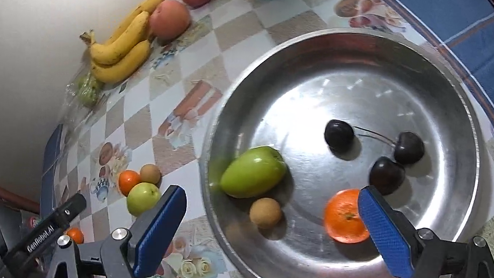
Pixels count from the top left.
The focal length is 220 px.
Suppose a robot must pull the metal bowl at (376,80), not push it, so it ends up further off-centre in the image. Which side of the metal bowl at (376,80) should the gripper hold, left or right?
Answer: right
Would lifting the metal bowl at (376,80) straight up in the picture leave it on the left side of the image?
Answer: no
